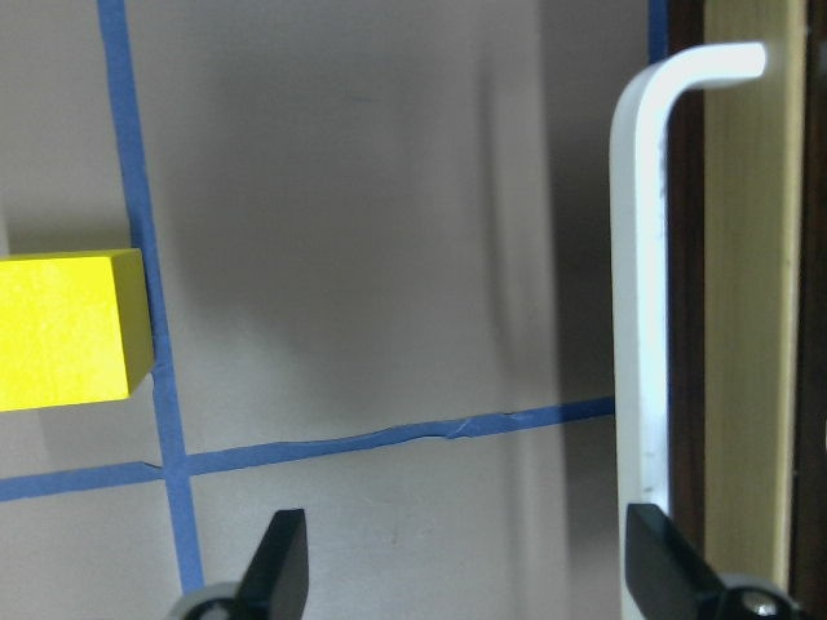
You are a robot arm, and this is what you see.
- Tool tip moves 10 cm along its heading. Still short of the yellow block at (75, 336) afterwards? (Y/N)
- N
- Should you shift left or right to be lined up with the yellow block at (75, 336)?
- left
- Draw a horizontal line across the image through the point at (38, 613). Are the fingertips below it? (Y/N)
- N
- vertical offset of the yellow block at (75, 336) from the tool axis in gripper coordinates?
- 4.3 cm up
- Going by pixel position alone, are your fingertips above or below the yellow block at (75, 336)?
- below
